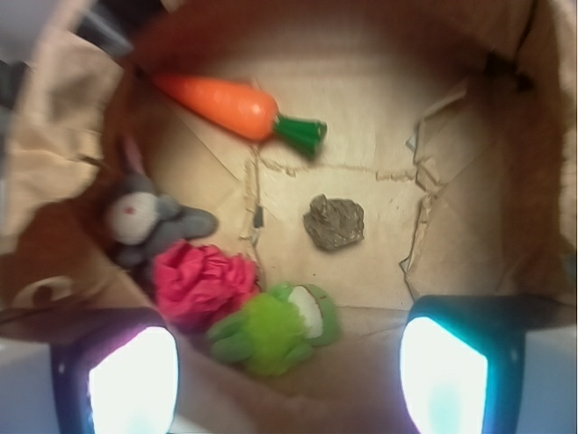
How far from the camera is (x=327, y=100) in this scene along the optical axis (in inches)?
7.79

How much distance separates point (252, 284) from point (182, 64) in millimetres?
157

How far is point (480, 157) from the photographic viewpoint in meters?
0.184

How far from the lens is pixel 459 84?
0.578 feet

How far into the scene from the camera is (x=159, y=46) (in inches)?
7.65

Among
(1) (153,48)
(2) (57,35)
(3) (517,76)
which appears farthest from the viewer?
(1) (153,48)

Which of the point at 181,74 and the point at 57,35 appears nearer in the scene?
the point at 57,35

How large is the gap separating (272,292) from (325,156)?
94 millimetres

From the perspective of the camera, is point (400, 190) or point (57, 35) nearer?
point (57, 35)

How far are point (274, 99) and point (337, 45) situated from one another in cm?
6.1

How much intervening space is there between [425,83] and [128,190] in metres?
0.198

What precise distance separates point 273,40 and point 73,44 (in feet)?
0.421

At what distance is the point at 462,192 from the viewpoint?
185 mm

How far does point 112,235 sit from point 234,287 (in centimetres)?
7.3

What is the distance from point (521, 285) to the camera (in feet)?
0.543

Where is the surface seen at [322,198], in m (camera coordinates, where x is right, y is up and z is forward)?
(0.028, 0.013, 0.176)

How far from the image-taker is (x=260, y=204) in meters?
0.199

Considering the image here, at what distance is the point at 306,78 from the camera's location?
0.653 feet

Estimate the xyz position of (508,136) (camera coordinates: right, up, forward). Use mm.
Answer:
(149, 54, 179)

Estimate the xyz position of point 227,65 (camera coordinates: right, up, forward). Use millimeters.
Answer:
(-33, 108, 203)

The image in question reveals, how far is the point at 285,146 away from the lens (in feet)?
0.655

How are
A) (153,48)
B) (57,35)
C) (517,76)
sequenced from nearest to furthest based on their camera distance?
(57,35) → (517,76) → (153,48)

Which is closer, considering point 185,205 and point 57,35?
point 57,35
